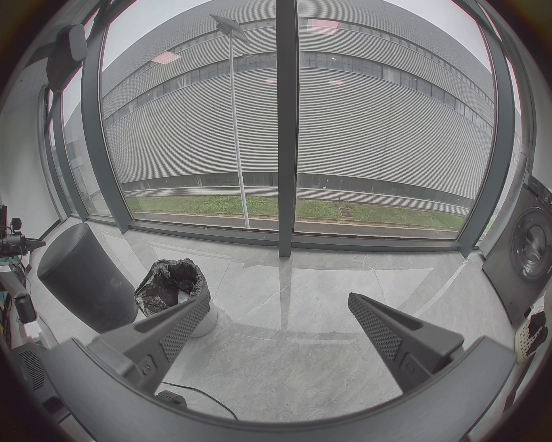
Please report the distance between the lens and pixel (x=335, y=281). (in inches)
26.1

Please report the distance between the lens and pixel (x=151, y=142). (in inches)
26.0

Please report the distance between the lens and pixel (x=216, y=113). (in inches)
22.6

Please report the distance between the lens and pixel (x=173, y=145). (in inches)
26.3

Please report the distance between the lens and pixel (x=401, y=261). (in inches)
28.3

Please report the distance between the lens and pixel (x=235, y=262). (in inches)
30.6

